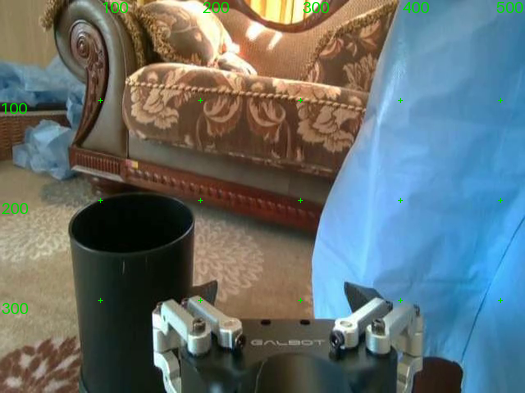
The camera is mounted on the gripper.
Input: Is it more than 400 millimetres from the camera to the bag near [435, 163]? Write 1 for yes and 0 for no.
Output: 0
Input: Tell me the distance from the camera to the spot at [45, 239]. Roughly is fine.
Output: approximately 889 millimetres
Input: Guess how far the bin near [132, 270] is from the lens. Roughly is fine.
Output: approximately 427 millimetres
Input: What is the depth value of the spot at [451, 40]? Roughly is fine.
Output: approximately 193 millimetres
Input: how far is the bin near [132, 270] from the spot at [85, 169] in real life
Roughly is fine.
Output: approximately 895 millimetres
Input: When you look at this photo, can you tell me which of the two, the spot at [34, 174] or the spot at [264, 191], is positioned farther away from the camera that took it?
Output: the spot at [34, 174]
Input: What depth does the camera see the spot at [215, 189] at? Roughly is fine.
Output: approximately 1056 millimetres
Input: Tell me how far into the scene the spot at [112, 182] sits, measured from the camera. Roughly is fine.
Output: approximately 1149 millimetres
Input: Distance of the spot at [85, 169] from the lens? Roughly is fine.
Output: approximately 1114 millimetres
